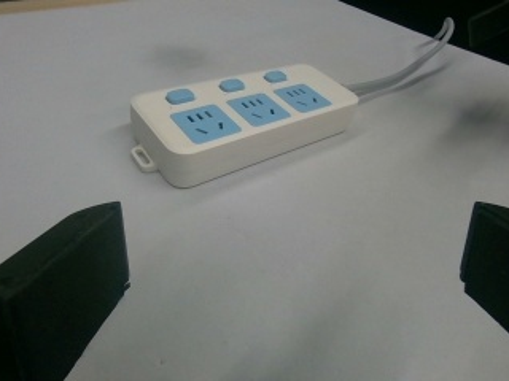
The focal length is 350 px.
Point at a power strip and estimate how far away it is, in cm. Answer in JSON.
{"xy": [244, 123], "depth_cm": 22.7}
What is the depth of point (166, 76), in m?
0.309
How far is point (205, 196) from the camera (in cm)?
21.4
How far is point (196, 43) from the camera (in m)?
0.369
